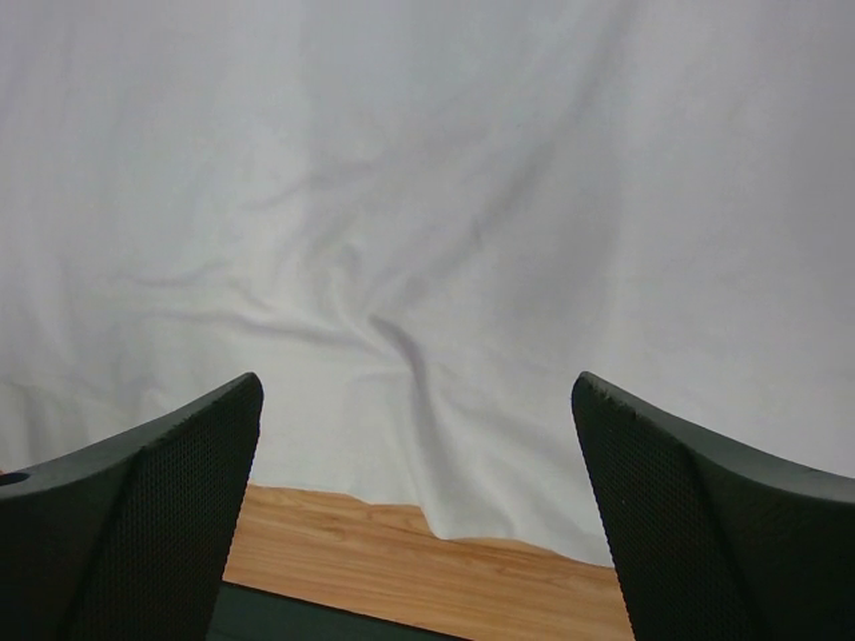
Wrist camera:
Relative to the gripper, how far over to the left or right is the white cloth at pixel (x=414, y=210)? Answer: left: 3 millimetres
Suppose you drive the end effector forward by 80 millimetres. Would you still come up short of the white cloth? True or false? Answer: true
